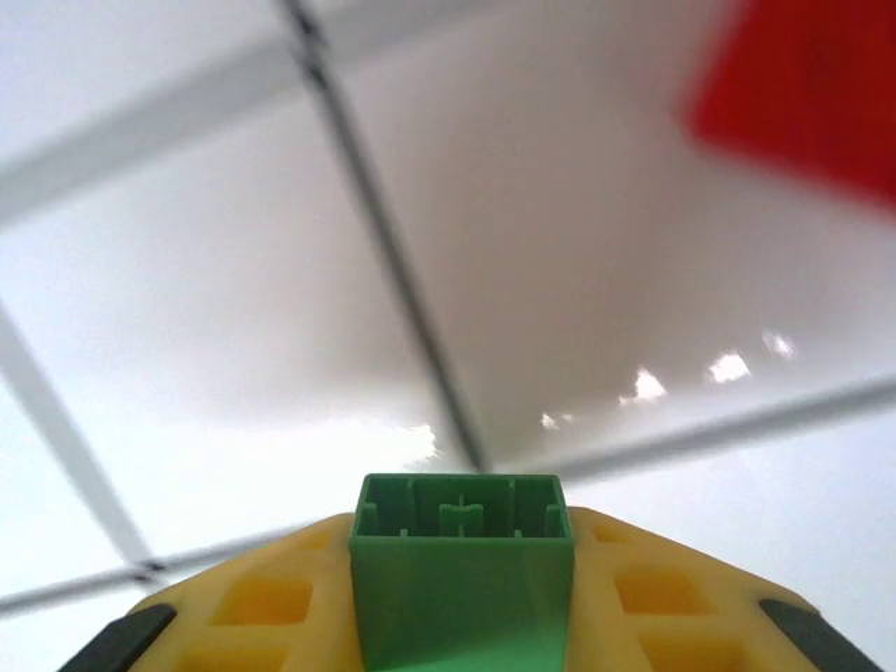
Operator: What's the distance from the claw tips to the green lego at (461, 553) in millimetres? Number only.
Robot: 20
